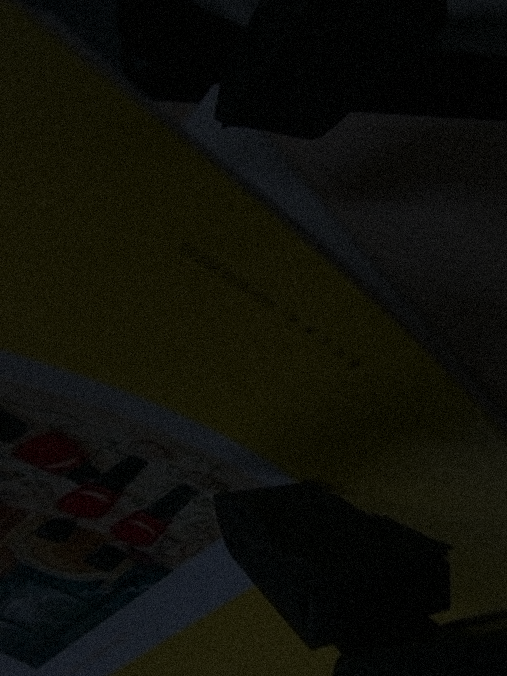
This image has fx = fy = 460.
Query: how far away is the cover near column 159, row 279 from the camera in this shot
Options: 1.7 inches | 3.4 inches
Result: 3.4 inches
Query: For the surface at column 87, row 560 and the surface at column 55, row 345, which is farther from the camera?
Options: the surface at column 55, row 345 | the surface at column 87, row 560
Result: the surface at column 87, row 560
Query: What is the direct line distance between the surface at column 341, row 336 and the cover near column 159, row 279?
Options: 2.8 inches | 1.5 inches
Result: 1.5 inches
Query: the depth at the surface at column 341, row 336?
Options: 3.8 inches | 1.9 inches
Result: 3.8 inches
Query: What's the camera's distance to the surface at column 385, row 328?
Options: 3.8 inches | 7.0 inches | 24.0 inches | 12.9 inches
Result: 3.8 inches
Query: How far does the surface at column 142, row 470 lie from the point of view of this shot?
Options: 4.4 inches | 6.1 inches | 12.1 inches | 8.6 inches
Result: 4.4 inches
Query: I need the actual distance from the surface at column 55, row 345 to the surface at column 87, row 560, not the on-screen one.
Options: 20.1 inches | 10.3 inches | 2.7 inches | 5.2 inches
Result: 2.7 inches
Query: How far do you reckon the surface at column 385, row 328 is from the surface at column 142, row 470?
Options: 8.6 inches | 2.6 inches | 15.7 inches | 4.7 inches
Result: 2.6 inches
